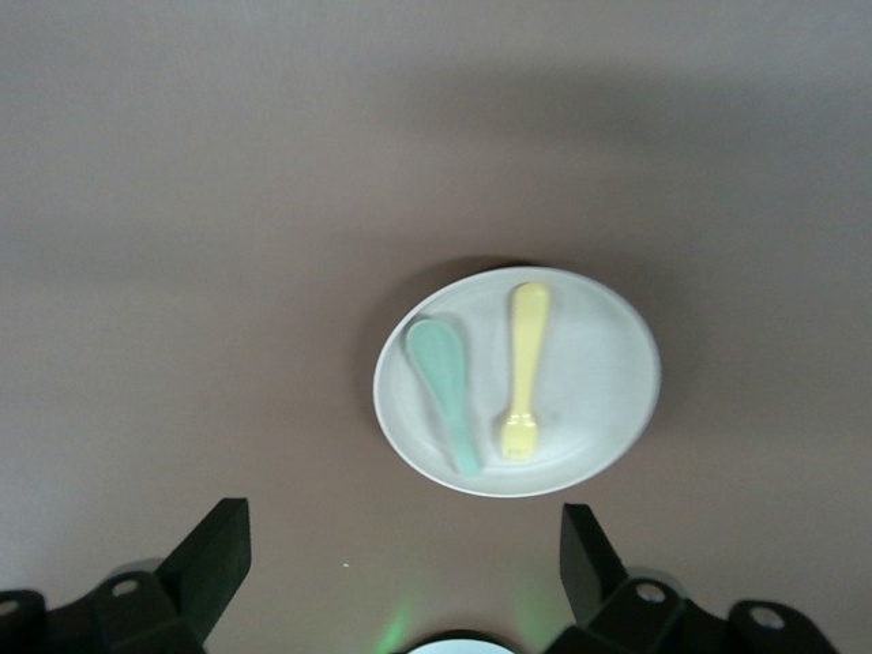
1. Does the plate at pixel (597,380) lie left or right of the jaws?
Right, judging by the image.
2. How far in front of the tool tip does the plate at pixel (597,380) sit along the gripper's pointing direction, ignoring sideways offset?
23.2 cm from the fingertips.
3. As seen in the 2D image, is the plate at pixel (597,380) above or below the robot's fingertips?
In the 2D image, the plate at pixel (597,380) is above the robot's fingertips.
